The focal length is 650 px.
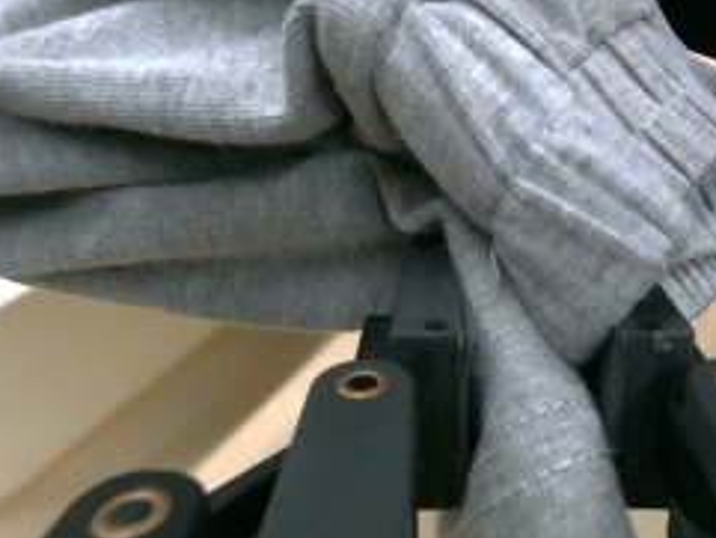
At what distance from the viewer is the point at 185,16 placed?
0.10 metres

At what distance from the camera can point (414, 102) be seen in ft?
0.28

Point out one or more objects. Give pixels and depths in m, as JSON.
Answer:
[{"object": "garment", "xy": [530, 370], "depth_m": 0.080}]

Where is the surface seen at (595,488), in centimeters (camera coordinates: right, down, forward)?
(2.7, 2.5, 7.2)

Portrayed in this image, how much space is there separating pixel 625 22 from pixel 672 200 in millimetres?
34

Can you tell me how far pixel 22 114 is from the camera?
0.11 metres

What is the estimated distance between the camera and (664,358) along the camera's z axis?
0.07 metres

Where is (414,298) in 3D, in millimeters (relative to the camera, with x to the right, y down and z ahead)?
(8, 4, 84)

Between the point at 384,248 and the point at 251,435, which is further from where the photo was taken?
the point at 251,435

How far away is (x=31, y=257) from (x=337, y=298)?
0.173 feet

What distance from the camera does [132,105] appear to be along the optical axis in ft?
0.32

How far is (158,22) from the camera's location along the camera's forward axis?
0.338 ft

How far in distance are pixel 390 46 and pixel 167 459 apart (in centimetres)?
22.2

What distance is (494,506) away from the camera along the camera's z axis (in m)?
0.07

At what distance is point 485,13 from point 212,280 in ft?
0.22

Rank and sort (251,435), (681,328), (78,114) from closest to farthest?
(681,328)
(78,114)
(251,435)

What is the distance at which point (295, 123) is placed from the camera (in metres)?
0.09

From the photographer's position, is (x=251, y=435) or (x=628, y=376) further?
(x=251, y=435)
